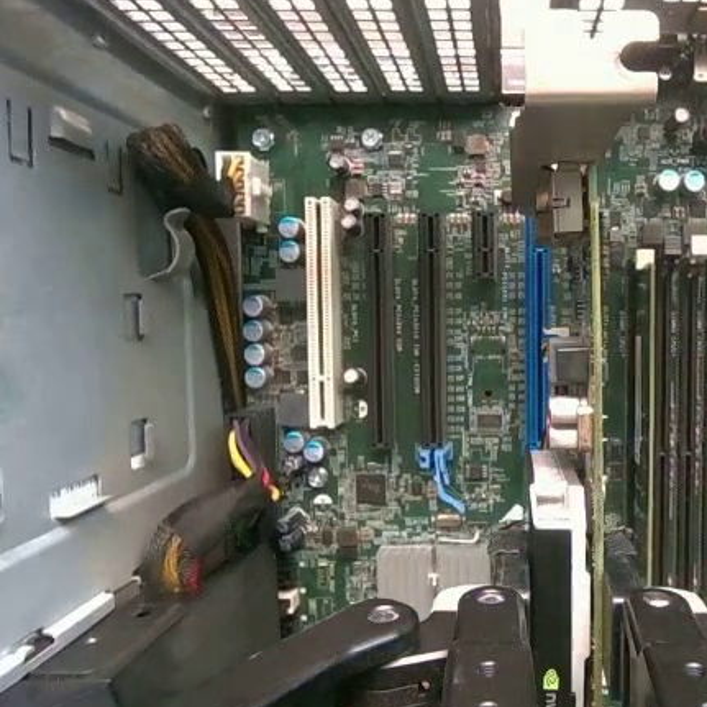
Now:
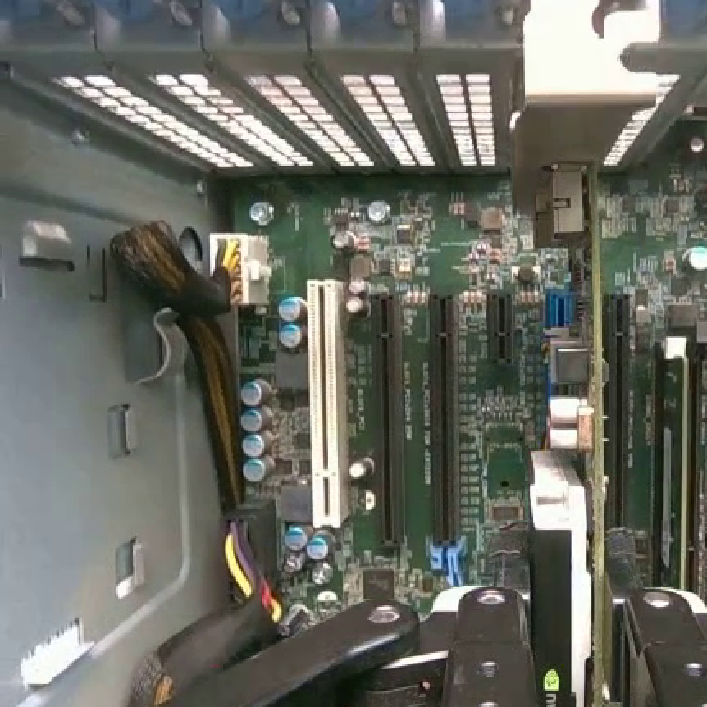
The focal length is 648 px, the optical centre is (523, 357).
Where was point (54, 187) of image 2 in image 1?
[78, 82]
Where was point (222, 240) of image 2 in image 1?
[226, 156]
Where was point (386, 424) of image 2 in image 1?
[378, 336]
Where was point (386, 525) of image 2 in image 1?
[377, 429]
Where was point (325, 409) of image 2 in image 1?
[321, 318]
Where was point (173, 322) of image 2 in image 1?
[182, 224]
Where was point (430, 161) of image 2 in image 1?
[418, 86]
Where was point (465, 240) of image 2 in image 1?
[451, 165]
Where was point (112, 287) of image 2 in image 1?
[127, 184]
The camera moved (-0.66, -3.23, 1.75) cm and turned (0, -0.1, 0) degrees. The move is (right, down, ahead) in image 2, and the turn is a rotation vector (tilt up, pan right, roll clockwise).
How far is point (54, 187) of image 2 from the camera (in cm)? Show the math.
Same point in image 1: (78, 82)
Lens distortion: too large to triangulate
Estimated depth ≈ 15.0 cm
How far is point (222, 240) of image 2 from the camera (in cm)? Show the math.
Same point in image 1: (226, 156)
Lens distortion: small
Corrected for the turn = (226, 156) rotated by (0, 0.1, 0) degrees = (227, 156)
Parallax in y = 156 - 240 = -84 px
Pixels from centre = 156 - 357 = -201 px
Depth = (focal length × move down - pixels from centre × move ahead) / parallax = (648 × (-3.23) - (-201) × 1.75) / (-84) = (-2093.04 - (-351.75)) / (-84) = -1741.29 / (-84) = 20.7 cm
